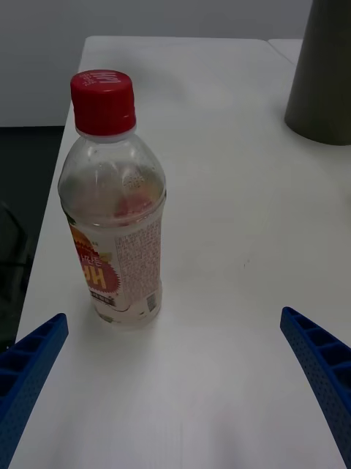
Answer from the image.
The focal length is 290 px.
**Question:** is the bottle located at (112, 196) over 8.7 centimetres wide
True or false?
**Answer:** False

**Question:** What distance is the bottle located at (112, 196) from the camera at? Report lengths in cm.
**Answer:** 15.3 centimetres

